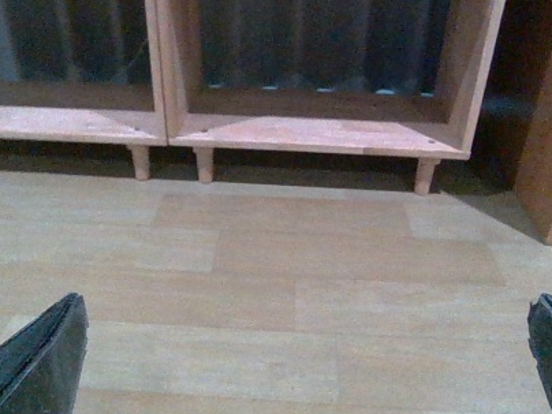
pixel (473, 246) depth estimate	100.5cm
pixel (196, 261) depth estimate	95.8cm
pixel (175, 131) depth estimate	110.1cm
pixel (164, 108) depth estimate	105.5cm
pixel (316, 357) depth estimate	78.9cm
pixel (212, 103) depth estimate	124.4cm
